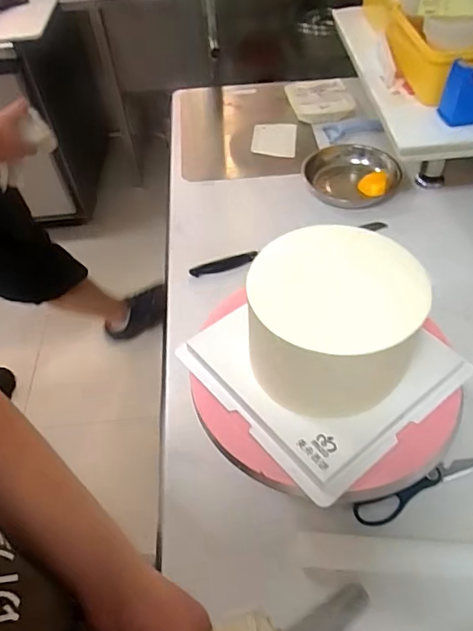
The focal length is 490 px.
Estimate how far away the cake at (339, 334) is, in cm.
48.4
